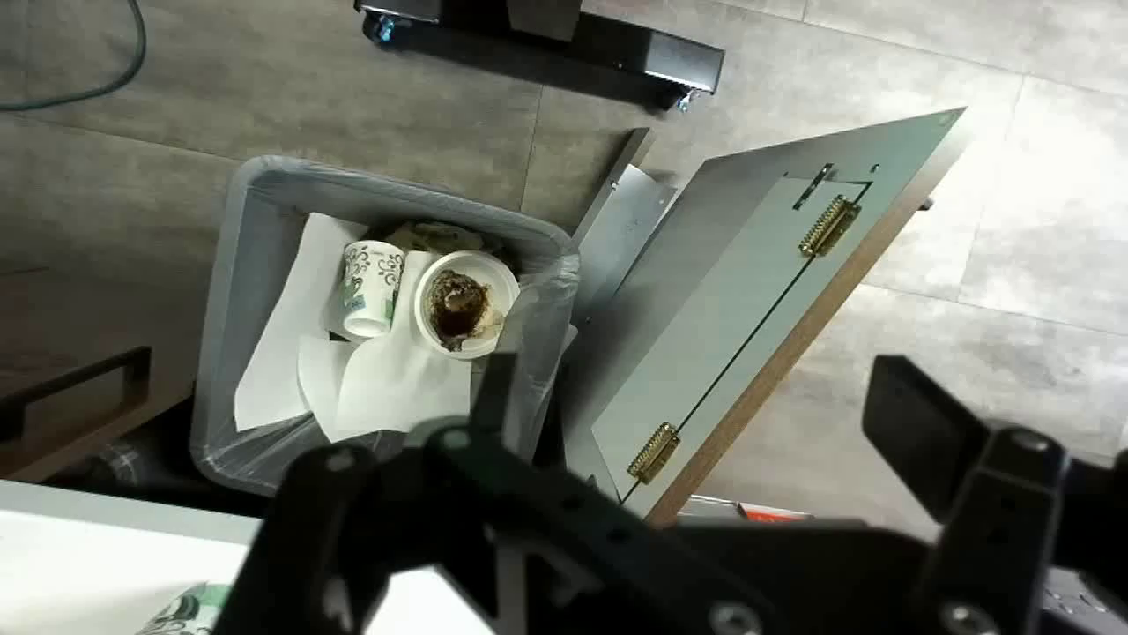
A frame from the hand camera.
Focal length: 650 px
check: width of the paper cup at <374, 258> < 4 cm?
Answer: No.
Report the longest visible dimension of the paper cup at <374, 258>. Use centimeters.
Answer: Approximately 13.3 cm.
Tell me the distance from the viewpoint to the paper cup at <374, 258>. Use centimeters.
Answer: Approximately 88.9 cm.
